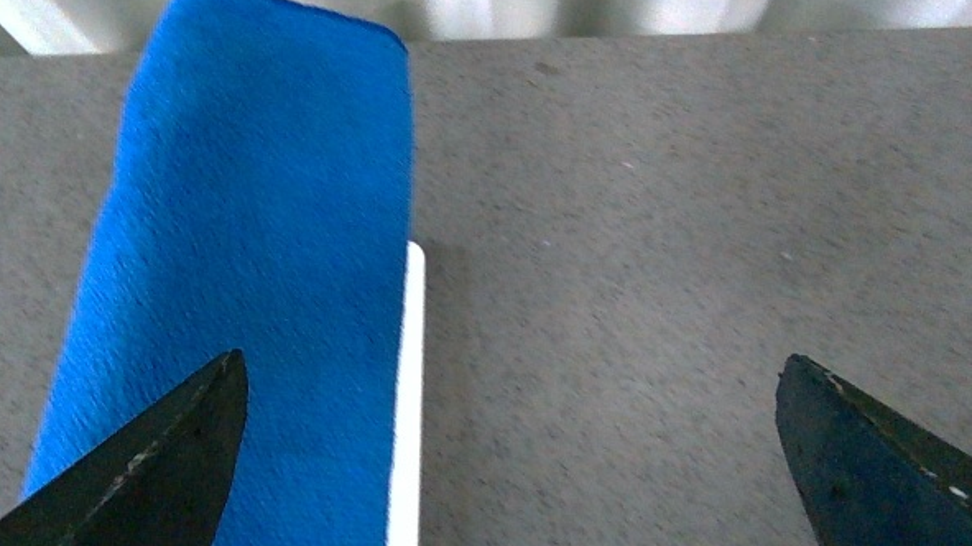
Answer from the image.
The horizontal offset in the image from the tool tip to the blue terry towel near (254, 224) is 74 millimetres left.
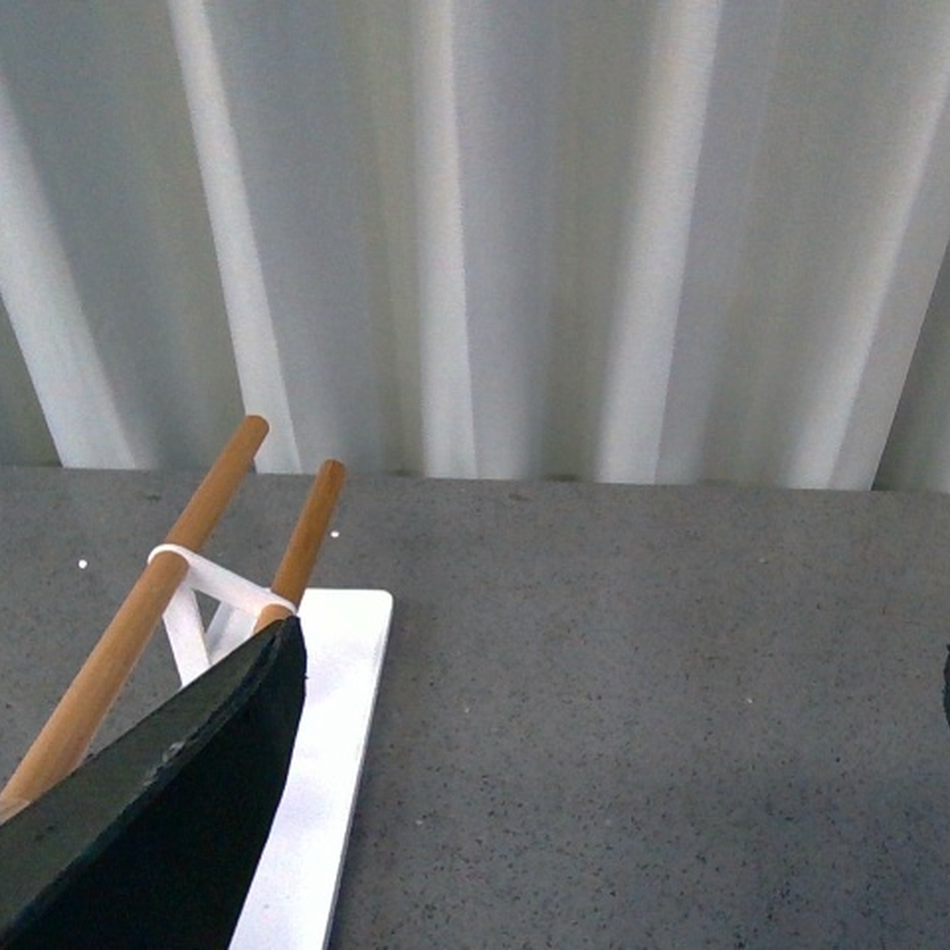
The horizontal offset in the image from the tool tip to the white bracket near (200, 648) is 167 millimetres left.
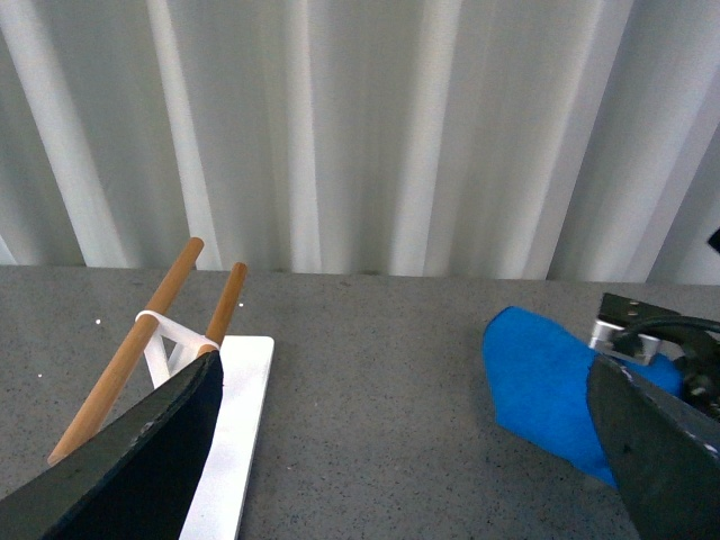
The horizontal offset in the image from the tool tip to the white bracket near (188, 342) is 140 millimetres left.
